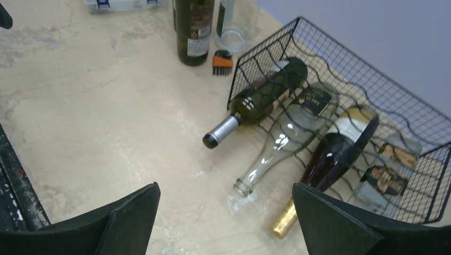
Is the gripper's left side, from the camera's view, the side facing the green wine bottle at (x=199, y=26)?

Yes.

Turn this picture upside down. Is the green wine bottle at (x=199, y=26) then on the right or left of the gold cap at (x=287, y=219)?

Right.

